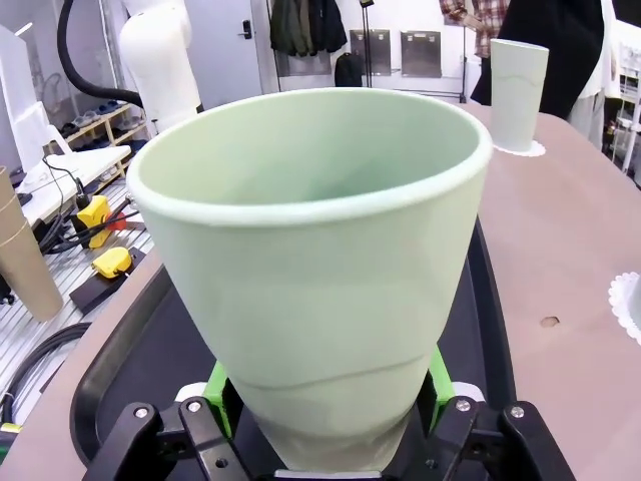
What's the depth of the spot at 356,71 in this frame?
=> About 3460mm.
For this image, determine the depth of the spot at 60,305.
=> It's about 487mm away.
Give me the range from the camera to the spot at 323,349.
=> It's about 68mm away.
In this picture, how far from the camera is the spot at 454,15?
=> About 1549mm.
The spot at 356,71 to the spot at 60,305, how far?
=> My estimate is 3640mm.
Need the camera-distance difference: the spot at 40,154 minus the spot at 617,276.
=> Estimated 418mm.
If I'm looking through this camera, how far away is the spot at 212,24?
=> The depth is 3342mm.
